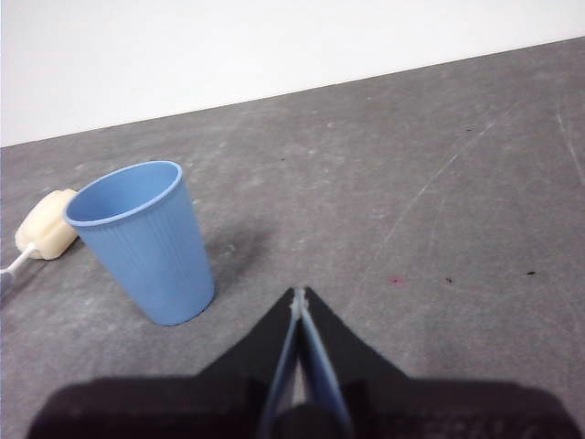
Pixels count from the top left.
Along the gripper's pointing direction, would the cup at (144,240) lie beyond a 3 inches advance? yes
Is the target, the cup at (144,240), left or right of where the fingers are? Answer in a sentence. Relative to the end effector, the cup at (144,240) falls on the left.
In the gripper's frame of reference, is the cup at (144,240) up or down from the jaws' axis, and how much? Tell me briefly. You'd move 1.4 inches down.
